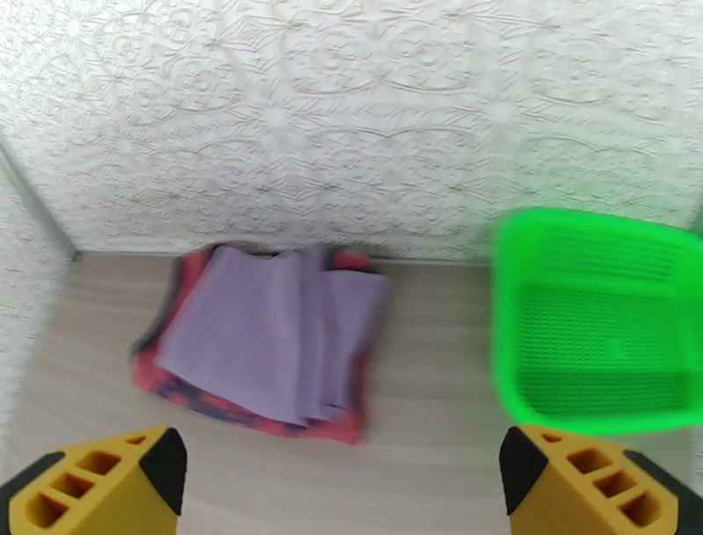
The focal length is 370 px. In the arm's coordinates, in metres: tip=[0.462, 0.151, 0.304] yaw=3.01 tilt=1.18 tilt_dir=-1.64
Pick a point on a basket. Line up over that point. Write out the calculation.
Basket: at (597, 333)
Where the gripper would land: (403, 506)
Offset right in the picture ≈ 0.263 m
Offset up in the picture ≈ 0.160 m
Picture right, in the arm's axes = (cos(yaw), sin(yaw)) = (cos(3.01), sin(3.01)) = (-0.991, 0.131)
Picture up, in the arm's axes = (-sin(yaw), cos(yaw)) = (-0.131, -0.991)
Move = offset right × picture right + offset up × picture up = 0.263 × (-0.991, 0.131) + 0.160 × (-0.131, -0.991) = (-0.282, -0.124) m
Goal = tip + move = (0.462, 0.151) + (-0.282, -0.124) = (0.180, 0.027) m
Distance to move = √((-0.282)² + (-0.124)²) = 0.308 m
Lined up already (within 0.02 m)? 0.308 ≥ 0.02, so no
